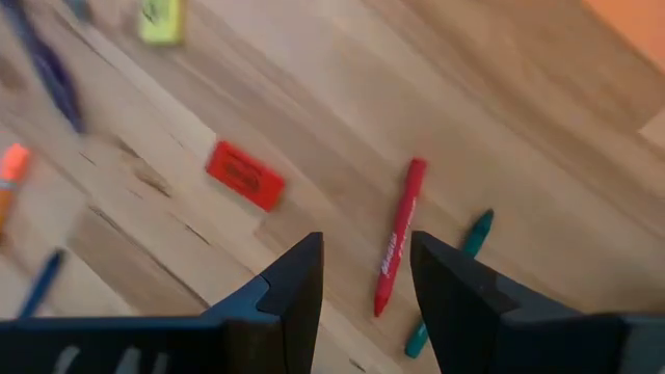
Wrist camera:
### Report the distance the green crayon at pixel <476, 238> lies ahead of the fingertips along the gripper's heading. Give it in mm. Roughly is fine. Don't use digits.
Fifty-one millimetres.

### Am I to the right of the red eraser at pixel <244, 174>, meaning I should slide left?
Yes.

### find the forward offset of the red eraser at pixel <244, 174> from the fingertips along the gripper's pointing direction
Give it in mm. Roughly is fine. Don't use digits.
Eighty-six millimetres.

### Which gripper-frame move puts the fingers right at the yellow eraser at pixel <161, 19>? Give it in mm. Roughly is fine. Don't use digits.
One hundred thirteen millimetres left; seventy-nine millimetres up; one hundred eighteen millimetres forward.

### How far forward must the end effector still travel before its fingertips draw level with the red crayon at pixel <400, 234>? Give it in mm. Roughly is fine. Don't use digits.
Sixty-one millimetres.

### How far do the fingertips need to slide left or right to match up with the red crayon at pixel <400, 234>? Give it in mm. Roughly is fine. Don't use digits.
Twenty-one millimetres right.

